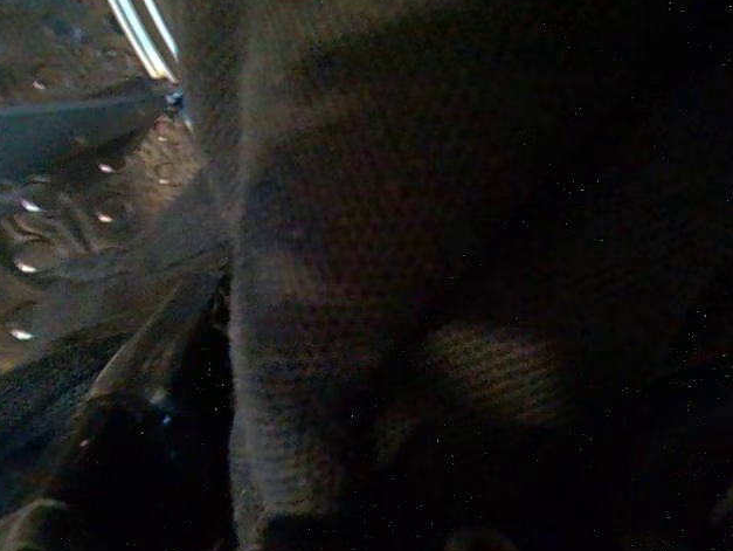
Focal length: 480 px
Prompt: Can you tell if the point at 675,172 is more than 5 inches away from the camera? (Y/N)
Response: N

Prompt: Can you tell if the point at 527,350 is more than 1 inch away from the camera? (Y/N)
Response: Y

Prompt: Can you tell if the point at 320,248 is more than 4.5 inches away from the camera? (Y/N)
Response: N

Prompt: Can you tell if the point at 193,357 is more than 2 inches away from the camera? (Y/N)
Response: Y

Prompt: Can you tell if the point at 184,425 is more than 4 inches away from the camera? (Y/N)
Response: N

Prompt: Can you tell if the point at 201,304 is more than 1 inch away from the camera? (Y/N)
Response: Y

